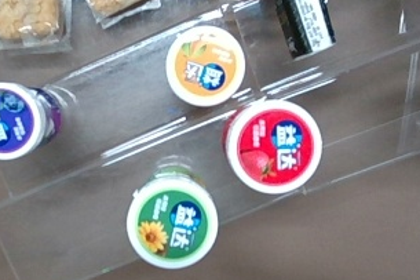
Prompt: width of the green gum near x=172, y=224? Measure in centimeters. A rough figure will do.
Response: 6cm

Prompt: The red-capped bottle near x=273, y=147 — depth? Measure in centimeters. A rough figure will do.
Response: 31cm

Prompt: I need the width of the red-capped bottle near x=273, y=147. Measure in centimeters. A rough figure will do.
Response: 6cm

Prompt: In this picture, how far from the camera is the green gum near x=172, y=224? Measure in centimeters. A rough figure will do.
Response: 32cm

